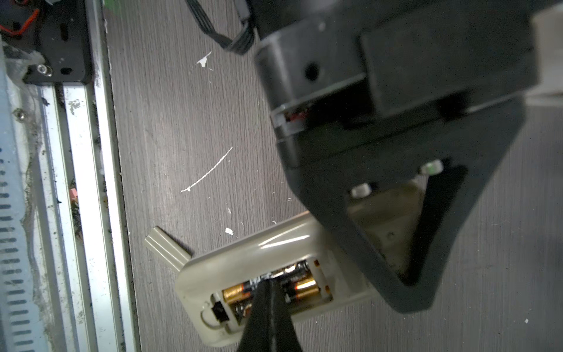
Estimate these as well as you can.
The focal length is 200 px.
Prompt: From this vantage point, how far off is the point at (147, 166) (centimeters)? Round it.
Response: 23 centimeters from the camera.

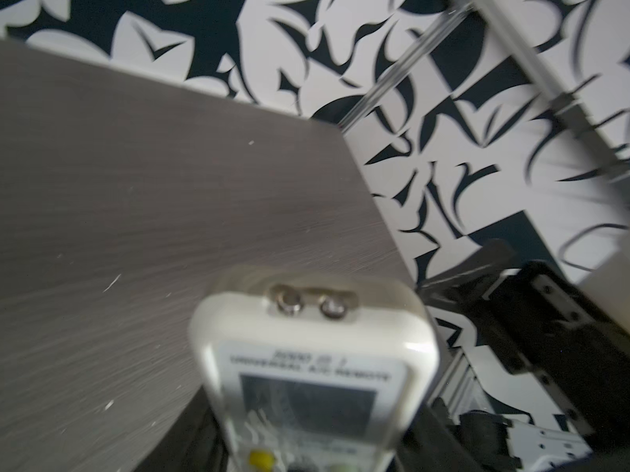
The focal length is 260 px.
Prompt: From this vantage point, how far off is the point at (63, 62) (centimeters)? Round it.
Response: 36 centimeters from the camera.

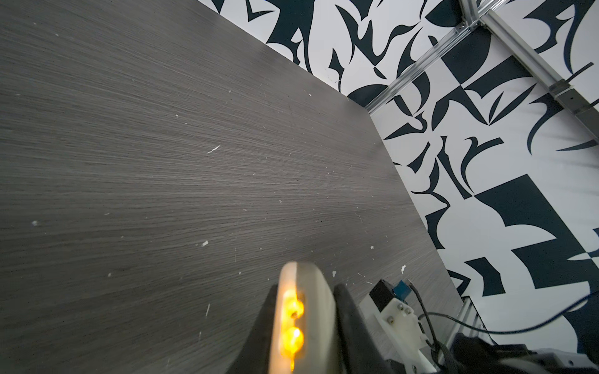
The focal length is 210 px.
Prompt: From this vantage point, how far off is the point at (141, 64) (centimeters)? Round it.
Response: 26 centimeters from the camera.

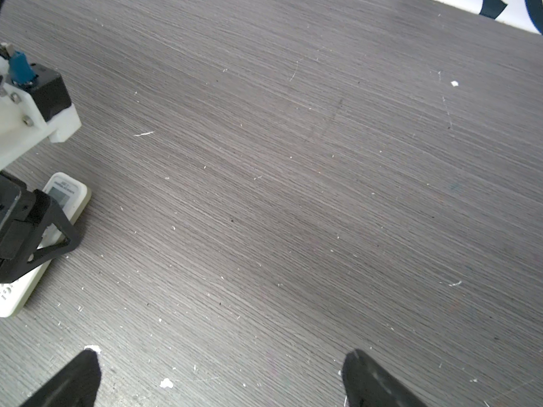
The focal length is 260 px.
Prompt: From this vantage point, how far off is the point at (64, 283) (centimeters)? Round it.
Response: 22 centimeters from the camera.

